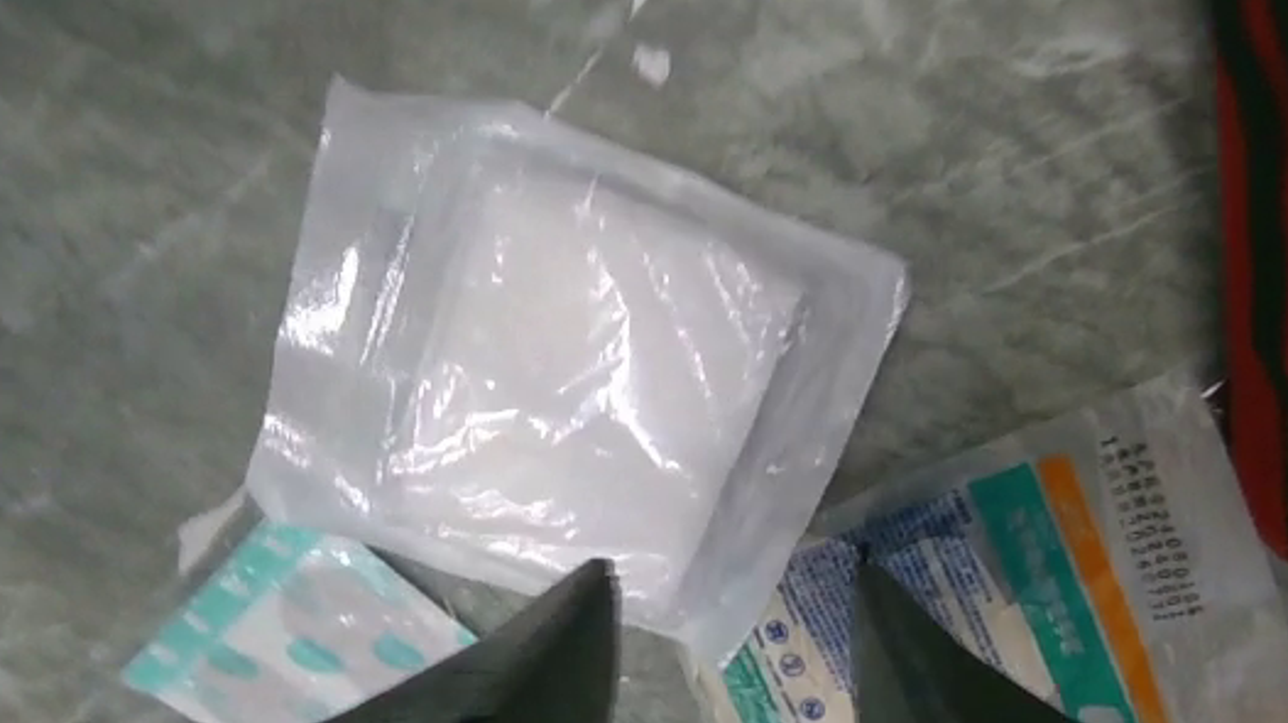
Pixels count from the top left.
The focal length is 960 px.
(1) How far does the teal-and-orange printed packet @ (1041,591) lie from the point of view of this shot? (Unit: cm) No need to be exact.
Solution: 21cm
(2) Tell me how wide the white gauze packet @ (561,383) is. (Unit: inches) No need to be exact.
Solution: 5in
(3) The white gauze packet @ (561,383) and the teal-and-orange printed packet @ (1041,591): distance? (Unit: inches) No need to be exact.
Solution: 4in
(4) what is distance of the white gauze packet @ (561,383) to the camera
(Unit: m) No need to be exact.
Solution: 0.19m
